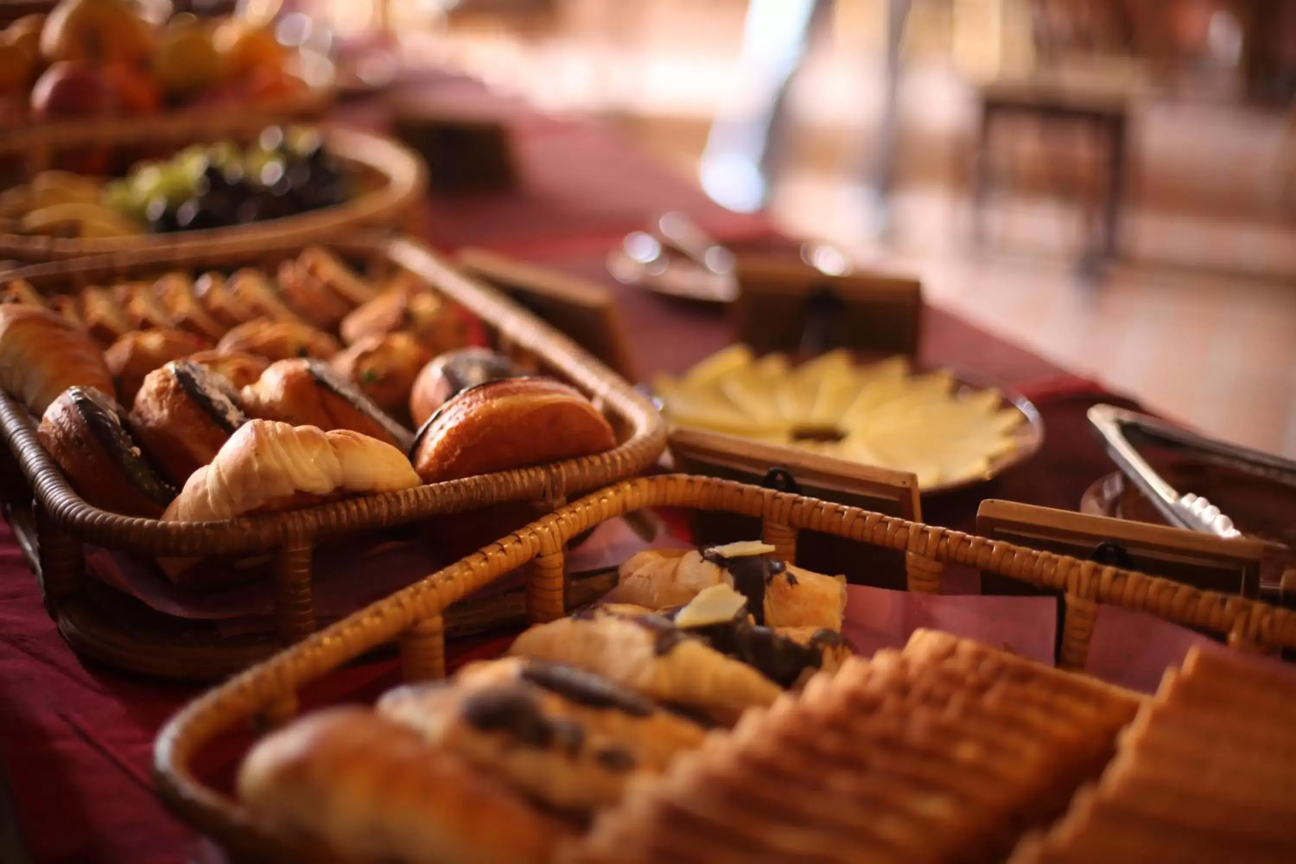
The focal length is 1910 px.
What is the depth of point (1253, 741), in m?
0.66
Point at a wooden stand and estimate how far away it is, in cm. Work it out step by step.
Location: (1117, 551)
Edges: (977, 530), (1257, 574)
Size in the image = sqrt((1257 - 977)**2 + (574 - 530)**2) = 283 px
Real size ~ 11.5 cm
Distance = focal length * real size / size in the image = 1910 * 11.5 / 283 = 77.6 cm
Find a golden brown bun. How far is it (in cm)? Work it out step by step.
Location: (287, 471)
Edges: (167, 508), (403, 453)
Size in the image = sqrt((403 - 167)**2 + (508 - 453)**2) = 242 px
Real size ~ 9.7 cm
Distance = focal length * real size / size in the image = 1910 * 9.7 / 242 = 76.6 cm
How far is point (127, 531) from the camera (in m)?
0.75
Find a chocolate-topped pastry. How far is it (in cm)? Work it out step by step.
Location: (546, 728)
Edges: (380, 700), (699, 744)
Size in the image = sqrt((699 - 380)**2 + (744 - 700)**2) = 322 px
Real size ~ 10.9 cm
Distance = focal length * real size / size in the image = 1910 * 10.9 / 322 = 64.7 cm
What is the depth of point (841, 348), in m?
1.11
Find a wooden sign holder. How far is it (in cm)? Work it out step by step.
Location: (557, 303)
Edges: (464, 249), (636, 377)
Size in the image = sqrt((636 - 464)**2 + (377 - 249)**2) = 214 px
Real size ~ 12.2 cm
Distance = focal length * real size / size in the image = 1910 * 12.2 / 214 = 108.9 cm
